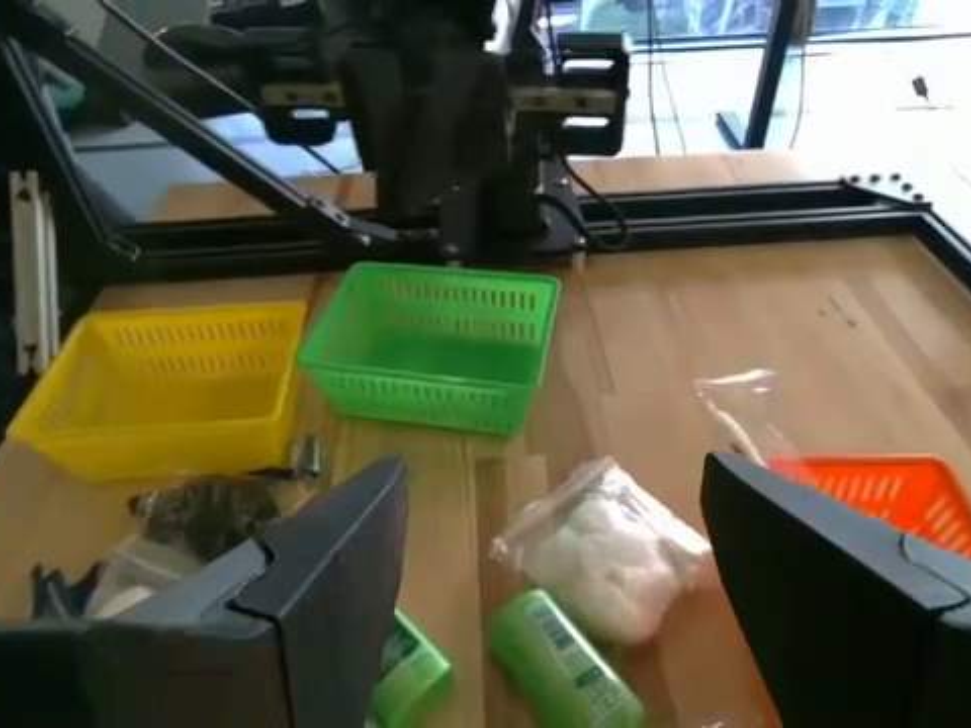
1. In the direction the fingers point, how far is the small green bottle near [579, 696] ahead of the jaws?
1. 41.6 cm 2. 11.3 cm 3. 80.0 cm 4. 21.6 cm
2
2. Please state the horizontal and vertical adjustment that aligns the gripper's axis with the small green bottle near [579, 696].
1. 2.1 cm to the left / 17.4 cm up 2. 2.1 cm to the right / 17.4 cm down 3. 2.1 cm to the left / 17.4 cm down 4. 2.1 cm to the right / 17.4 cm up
2
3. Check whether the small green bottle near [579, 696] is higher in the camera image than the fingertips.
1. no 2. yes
1
